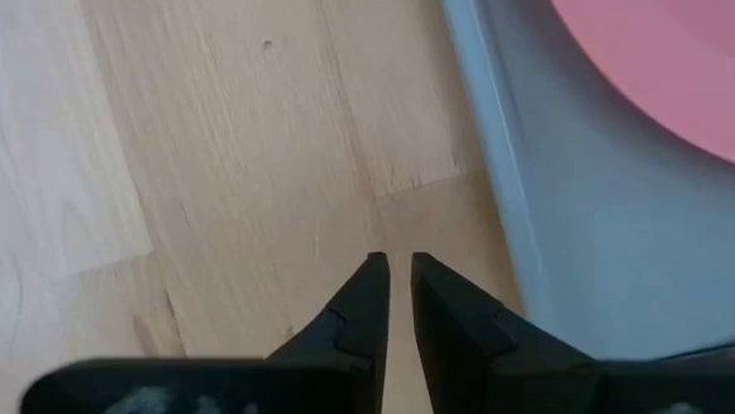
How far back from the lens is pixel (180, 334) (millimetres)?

Maybe 165 mm.

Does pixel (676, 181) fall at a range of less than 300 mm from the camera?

Yes

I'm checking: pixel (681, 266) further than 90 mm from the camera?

Yes

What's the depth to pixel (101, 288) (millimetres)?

The camera is 164 mm from pixel (101, 288).

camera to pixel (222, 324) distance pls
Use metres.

About 0.164 m from the camera.

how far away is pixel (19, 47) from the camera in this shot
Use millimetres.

159 mm.

